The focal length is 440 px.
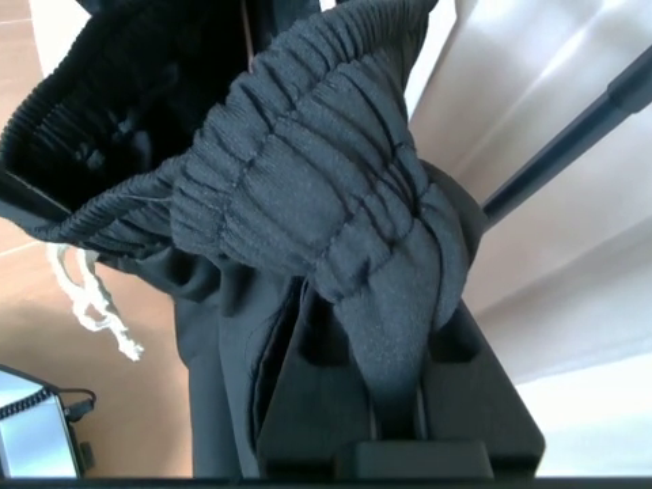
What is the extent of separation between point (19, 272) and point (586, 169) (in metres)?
1.370

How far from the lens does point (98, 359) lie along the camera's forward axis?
1162 millimetres

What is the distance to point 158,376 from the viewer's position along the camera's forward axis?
1.180 m

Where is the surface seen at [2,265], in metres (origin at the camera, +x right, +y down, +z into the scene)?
(-0.893, 0.058, 1.217)

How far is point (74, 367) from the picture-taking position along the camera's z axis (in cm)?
114.7

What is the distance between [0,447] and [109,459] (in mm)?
308

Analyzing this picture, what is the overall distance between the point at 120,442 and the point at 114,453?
0.085 ft

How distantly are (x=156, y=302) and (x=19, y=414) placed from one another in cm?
42.2

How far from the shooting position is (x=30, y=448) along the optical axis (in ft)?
2.675

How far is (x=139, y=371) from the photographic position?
3.842 ft

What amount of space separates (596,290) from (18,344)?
1.301m

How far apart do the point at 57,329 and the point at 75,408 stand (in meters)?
0.360

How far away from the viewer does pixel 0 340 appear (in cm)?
113.4

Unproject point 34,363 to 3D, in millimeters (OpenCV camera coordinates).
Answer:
(-746, 305, 1128)

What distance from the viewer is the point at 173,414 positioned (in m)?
1.147

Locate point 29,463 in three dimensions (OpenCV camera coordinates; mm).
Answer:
(-542, 401, 803)

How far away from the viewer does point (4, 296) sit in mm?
1183

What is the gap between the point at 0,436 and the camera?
0.811 metres
